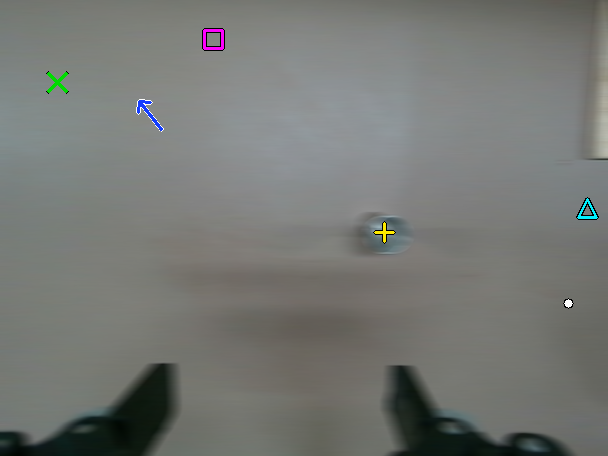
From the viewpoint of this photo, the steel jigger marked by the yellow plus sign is 471 mm away.
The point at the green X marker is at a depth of 547 mm.
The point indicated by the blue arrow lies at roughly 550 mm from the camera.
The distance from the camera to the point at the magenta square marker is 539 mm.
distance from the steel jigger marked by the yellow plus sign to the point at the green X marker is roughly 530 mm
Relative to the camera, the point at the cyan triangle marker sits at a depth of 564 mm.
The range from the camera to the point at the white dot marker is 582 mm.
